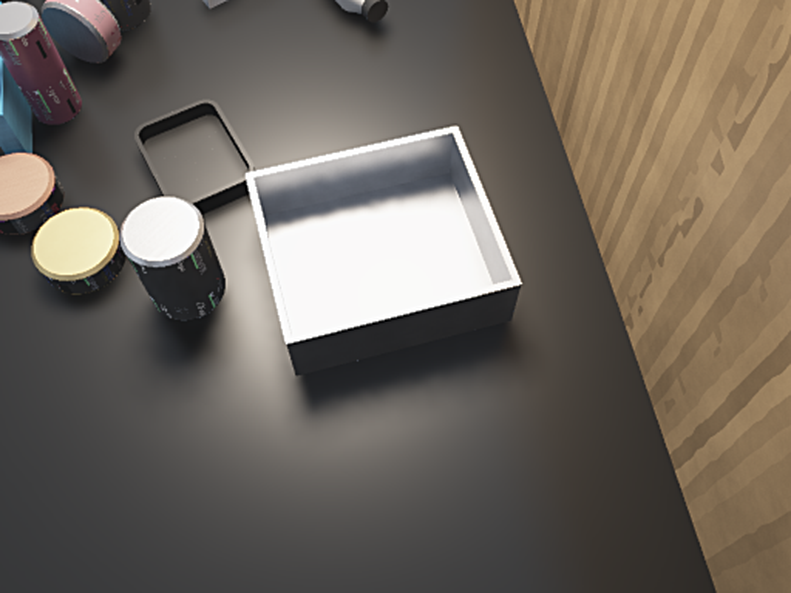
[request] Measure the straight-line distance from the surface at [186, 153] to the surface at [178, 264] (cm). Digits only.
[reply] 22.6
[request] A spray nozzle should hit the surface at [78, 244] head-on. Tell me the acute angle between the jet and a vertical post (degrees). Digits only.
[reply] 0
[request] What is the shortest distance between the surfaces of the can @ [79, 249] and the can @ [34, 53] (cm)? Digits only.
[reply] 14.2
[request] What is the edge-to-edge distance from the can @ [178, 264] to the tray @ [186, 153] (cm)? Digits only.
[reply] 4.6
